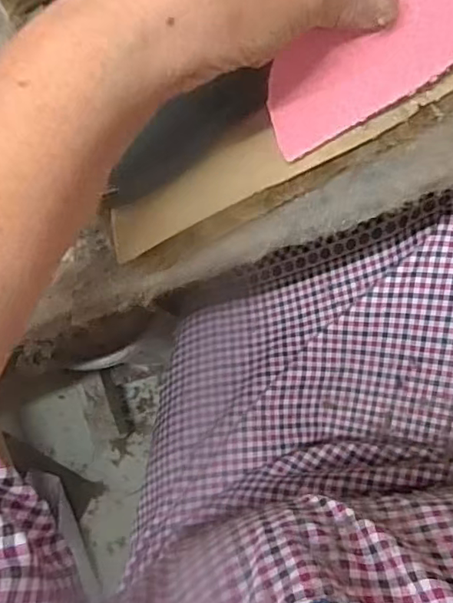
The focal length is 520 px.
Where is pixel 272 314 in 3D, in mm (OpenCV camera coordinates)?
(49, 15, 542)

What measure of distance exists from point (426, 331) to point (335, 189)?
0.204m

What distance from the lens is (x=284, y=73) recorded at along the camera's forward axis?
0.263m

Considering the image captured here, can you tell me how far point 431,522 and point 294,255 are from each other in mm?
333

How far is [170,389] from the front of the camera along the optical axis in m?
0.543

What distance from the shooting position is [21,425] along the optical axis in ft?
3.680

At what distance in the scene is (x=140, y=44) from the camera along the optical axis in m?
0.188

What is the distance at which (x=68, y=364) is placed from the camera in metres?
0.721

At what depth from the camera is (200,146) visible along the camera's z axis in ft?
0.990

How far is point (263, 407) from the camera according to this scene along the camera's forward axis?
47.4 centimetres

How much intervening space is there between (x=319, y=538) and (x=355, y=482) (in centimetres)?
14.6

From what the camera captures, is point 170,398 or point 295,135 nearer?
point 295,135

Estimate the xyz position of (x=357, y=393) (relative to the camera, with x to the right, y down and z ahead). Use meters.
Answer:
(0.125, 0.088, 0.480)

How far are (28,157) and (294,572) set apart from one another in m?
0.202

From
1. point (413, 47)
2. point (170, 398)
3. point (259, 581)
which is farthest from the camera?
point (170, 398)

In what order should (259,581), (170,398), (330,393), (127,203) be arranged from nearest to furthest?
(259,581)
(127,203)
(330,393)
(170,398)

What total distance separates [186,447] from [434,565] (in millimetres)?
303

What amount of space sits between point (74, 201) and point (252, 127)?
0.420ft

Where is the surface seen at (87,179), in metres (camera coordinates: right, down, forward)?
(-0.050, -0.043, 0.206)

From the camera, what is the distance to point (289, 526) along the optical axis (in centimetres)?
26.8

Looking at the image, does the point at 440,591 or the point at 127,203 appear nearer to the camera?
the point at 440,591

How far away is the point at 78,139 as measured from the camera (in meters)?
0.192
